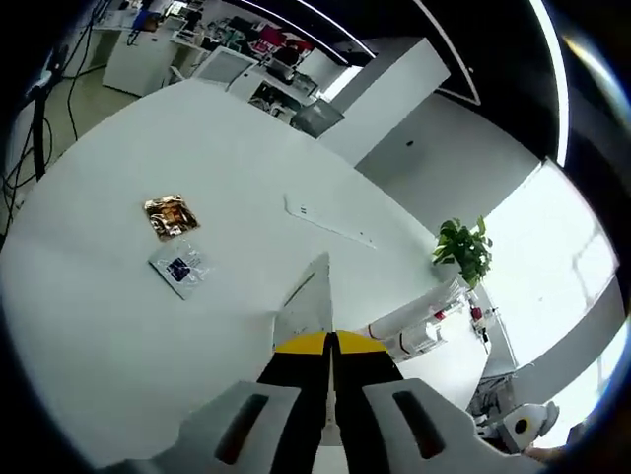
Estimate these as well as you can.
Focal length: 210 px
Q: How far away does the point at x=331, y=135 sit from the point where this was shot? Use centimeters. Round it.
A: 258 cm.
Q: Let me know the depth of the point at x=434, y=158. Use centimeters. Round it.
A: 259 cm.
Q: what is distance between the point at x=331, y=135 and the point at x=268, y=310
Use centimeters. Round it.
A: 276 cm.
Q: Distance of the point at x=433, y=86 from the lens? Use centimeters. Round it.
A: 211 cm.
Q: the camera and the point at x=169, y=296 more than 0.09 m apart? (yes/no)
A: Yes.
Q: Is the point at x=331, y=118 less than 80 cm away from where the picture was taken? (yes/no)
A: No.
